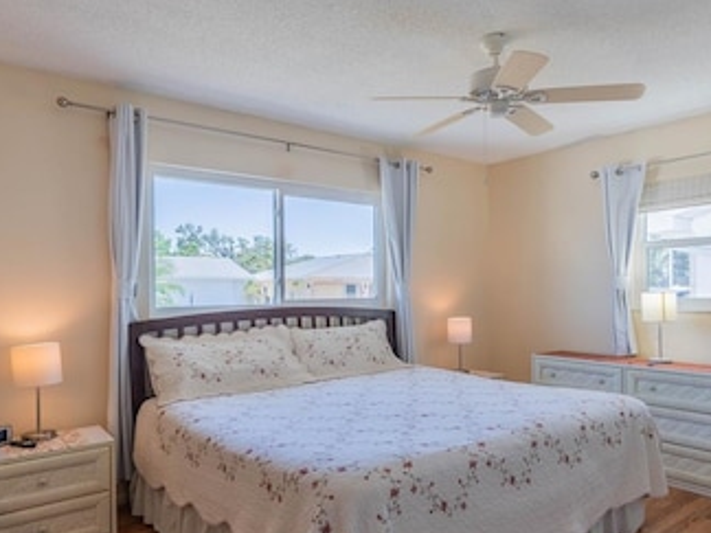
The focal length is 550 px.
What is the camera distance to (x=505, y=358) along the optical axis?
5.20 metres

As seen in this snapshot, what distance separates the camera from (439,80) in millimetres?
3270

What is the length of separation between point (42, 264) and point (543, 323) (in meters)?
3.80

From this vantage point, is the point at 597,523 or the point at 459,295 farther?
the point at 459,295

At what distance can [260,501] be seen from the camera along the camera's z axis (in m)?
2.07

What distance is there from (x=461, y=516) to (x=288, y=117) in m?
3.04

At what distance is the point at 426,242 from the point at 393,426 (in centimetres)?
275

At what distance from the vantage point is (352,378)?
3.66m

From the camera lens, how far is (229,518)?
2.24m

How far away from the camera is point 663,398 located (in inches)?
136

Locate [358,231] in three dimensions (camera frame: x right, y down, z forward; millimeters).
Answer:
(59, -282, 4614)

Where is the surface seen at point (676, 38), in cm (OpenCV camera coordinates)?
(160, -112, 262)

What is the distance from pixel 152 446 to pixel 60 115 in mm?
1950

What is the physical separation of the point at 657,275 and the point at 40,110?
168 inches

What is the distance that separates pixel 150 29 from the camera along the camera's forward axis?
109 inches

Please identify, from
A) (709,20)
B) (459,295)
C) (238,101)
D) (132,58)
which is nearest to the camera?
(709,20)

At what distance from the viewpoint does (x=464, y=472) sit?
198 cm

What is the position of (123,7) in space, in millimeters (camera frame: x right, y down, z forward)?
(-981, -1118, 2573)

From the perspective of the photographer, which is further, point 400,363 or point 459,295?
point 459,295

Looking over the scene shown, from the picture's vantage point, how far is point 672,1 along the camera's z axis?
89.9 inches

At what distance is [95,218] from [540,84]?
2774mm

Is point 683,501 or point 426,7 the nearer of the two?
point 426,7

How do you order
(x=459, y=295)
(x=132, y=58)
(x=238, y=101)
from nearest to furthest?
1. (x=132, y=58)
2. (x=238, y=101)
3. (x=459, y=295)
